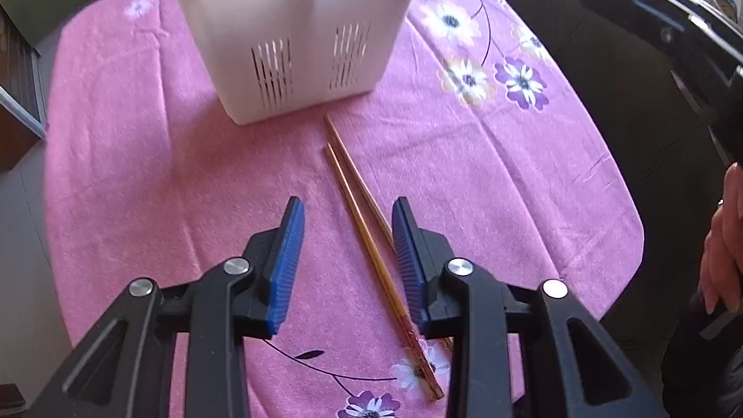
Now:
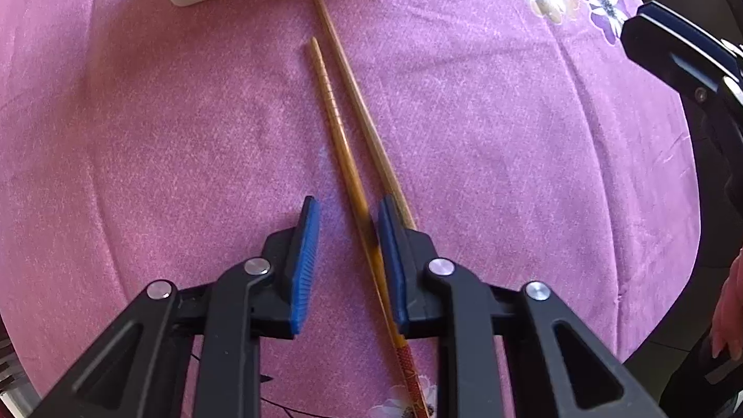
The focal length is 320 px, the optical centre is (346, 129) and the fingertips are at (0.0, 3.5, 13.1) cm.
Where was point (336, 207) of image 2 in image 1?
[352, 236]
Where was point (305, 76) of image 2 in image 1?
[326, 166]
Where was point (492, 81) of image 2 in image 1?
[435, 155]
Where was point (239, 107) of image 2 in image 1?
[290, 186]
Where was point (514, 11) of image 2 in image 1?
[447, 107]
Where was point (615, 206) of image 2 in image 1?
[538, 218]
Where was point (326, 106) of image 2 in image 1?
[340, 181]
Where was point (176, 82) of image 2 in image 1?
[247, 173]
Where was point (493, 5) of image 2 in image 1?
[433, 106]
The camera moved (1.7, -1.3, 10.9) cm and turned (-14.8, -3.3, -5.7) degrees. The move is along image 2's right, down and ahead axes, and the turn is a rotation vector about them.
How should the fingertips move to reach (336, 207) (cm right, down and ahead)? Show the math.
Match in image 1: (352, 236)
Lens distortion: too large to triangulate
Depth ≈ 13.1 cm
Right of the camera = (x - centre x) · depth / focal length = (336 - 346) · 13.1 / 320 = -0.4 cm
Down from the camera = (y - centre y) · depth / focal length = (207 - 129) · 13.1 / 320 = 3.2 cm
Offset = (right, down, depth) - fingertips = (-0.4, 3.2, 13.1) - (0.0, 3.5, 13.1) = (-0.4, -0.3, 0.0) cm
If I closed now, would that point be between the fingertips? yes
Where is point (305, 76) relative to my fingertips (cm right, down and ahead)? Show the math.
Match in image 1: (326, 166)
Lens distortion: small
Without the rotation = (326, 166) rotated by (14.8, 3.3, 5.7) degrees = (345, 82)
Shift in x = 345 - 305 = 40 px
Pixels from centre = 345 - 346 = -1 px
Depth = (focal length · move right - pixels from centre · move ahead) / shift = (320 · 1.7 - (-1) · 10.9) / 40 = (544 - (-10.9)) / 40 = 554.9 / 40 = 13.9 cm
Right of the camera = (x - centre x) · depth / focal length = (305 - 346) · 13.9 / 320 = -1.8 cm
Down from the camera = (y - centre y) · depth / focal length = (76 - 129) · 13.9 / 320 = -2.3 cm
Offset = (right, down, depth) - fingertips = (-1.8, -2.3, 13.9) - (0.0, 3.5, 13.1) = (-1.8, -5.8, 0.8) cm
If I closed now, would that point be between the fingertips? no
